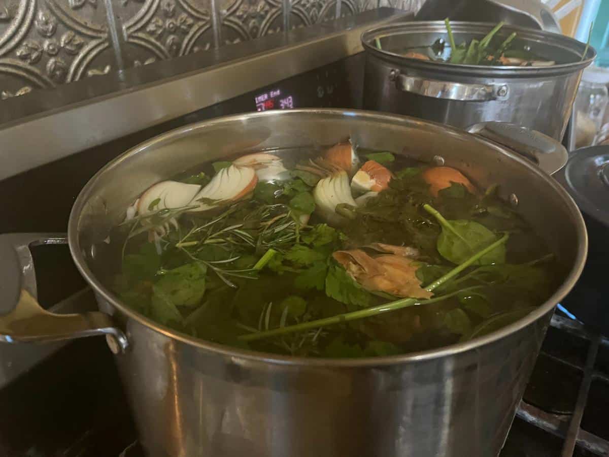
estimated depth of the pot rim @ 327,360 (inches) = 15.0
length (the pot rim @ 327,360) (inches) = 11.6
